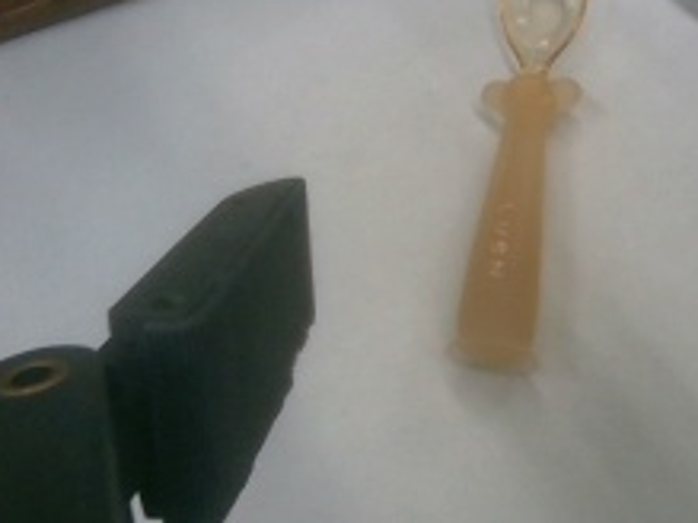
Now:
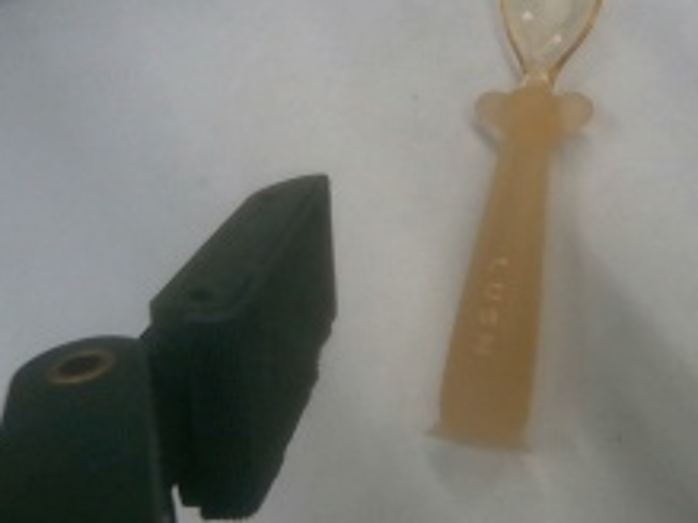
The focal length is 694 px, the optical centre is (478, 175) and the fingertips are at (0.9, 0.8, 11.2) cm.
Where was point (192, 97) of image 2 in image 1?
[236, 98]
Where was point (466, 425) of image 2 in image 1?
[481, 342]
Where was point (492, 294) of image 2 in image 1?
[501, 231]
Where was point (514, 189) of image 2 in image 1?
[516, 154]
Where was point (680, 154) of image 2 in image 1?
[657, 130]
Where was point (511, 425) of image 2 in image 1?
[521, 341]
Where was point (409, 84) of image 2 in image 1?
[423, 83]
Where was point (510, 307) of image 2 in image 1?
[517, 243]
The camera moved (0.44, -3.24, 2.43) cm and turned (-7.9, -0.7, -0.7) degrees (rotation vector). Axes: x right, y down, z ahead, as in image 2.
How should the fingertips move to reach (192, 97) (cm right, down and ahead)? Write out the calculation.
In image 1: (236, 98)
Lens distortion: small
Corrected for the turn = (236, 98) rotated by (7.9, 0.7, 0.7) degrees = (241, -3)
Parallax in y = -3 - 97 = -100 px
Pixels from centre = -3 - 175 = -178 px
Depth = (focal length · move down - pixels from centre · move ahead) / parallax = (694 · (-3.24) - (-178) · 2.43) / (-100) = (-2248.56 - (-432.54)) / (-100) = -1816.02 / (-100) = 18.2 cm
Right of the camera = (x - centre x) · depth / focal length = (192 - 478) · 18.2 / 694 = -7.5 cm
Down from the camera = (y - centre y) · depth / focal length = (97 - 175) · 18.2 / 694 = -2.0 cm
Offset = (right, down, depth) - fingertips = (-7.5, -2.0, 18.2) - (0.9, 0.8, 11.2) = (-8.4, -2.8, 7.0) cm
Would closing now pinch that exact spot? no
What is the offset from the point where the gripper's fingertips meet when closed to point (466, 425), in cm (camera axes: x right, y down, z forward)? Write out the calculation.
In image 1: (481, 342)
Lens distortion: small
Corrected for the turn = (481, 342) rotated by (7.9, 0.7, 0.7) degrees = (488, 244)
Parallax in y = 244 - 425 = -181 px
Pixels from centre = 244 - 175 = 69 px
Depth = (focal length · move down - pixels from centre · move ahead) / parallax = (694 · (-3.24) - 69 · 2.43) / (-181) = (-2248.56 - 167.67) / (-181) = -2416.23 / (-181) = 13.3 cm
Right of the camera = (x - centre x) · depth / focal length = (466 - 478) · 13.3 / 694 = -0.2 cm
Down from the camera = (y - centre y) · depth / focal length = (425 - 175) · 13.3 / 694 = 4.8 cm
Offset = (right, down, depth) - fingertips = (-0.2, 4.8, 13.3) - (0.9, 0.8, 11.2) = (-1.1, 4.0, 2.1) cm
Would closing now pinch that exact spot? no
